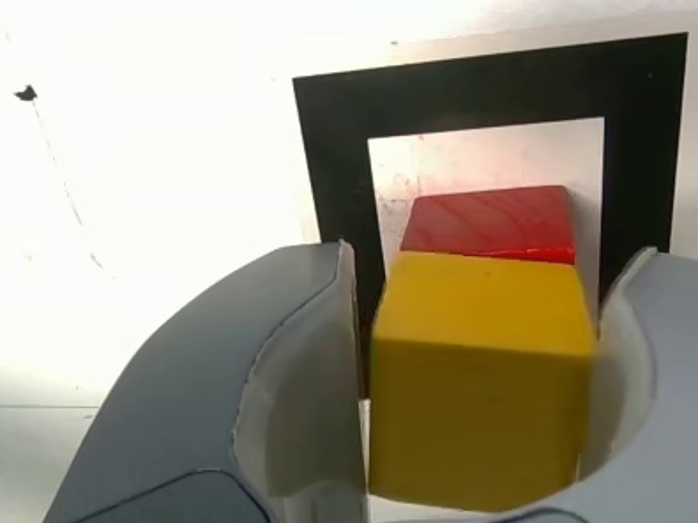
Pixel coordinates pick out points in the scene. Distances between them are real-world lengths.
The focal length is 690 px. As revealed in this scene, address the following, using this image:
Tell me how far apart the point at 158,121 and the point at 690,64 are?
0.461 ft

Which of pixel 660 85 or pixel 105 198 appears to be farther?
pixel 105 198

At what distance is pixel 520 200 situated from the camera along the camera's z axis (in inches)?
7.21

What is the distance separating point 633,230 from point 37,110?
0.572 feet

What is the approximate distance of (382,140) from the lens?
0.628ft

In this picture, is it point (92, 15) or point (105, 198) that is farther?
point (105, 198)

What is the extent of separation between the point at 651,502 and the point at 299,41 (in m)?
0.150

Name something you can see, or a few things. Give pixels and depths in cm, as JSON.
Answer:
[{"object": "red cube", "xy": [490, 221], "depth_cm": 17.4}, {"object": "yellow cube", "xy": [483, 403], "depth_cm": 11.9}]

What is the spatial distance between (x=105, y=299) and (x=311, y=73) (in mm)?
107

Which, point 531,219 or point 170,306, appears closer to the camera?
point 531,219

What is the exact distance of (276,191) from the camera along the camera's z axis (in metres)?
0.204

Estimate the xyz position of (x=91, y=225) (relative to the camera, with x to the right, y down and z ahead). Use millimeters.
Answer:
(-82, -11, 221)

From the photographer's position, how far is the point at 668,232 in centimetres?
18.8

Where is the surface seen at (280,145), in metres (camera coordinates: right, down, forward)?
(-0.019, -0.032, 0.198)

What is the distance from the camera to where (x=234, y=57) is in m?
0.189

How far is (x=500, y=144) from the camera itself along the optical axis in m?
0.186

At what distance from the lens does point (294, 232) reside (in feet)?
0.685

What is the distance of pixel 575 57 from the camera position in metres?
0.173
